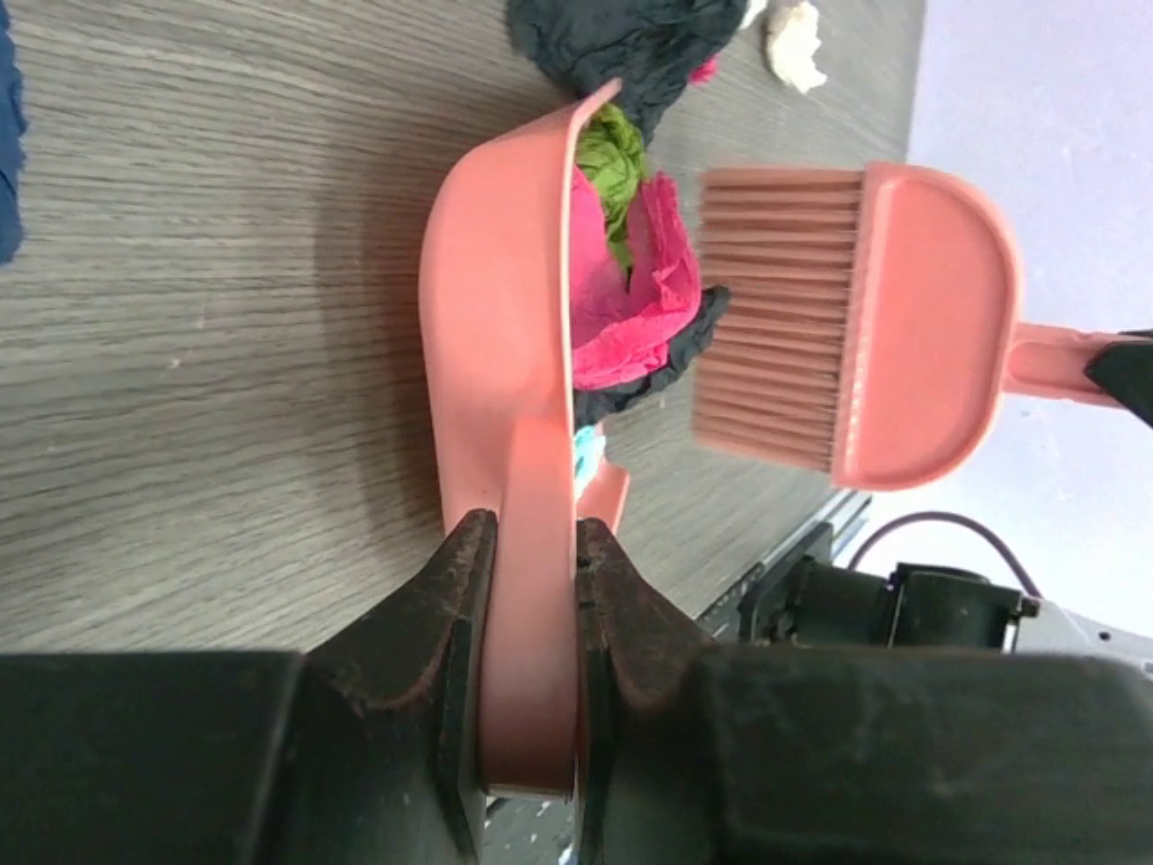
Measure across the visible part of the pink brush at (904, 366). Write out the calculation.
True span ≈ 11.4 cm
Edges: (899, 490), (913, 166)
Apparent span = √((913 - 899)² + (490 - 166)²) = 324 px
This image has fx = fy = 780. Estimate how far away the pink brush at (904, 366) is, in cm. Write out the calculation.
Depth = focal length · true span / apparent span = 780 · 11.4 / 324 = 27.4 cm
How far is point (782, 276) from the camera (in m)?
0.288
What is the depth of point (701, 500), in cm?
40.3
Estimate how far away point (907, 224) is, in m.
0.257
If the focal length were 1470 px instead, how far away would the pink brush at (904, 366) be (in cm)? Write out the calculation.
Depth = focal length · true span / apparent span = 1470 · 11.4 / 324 = 51.7 cm
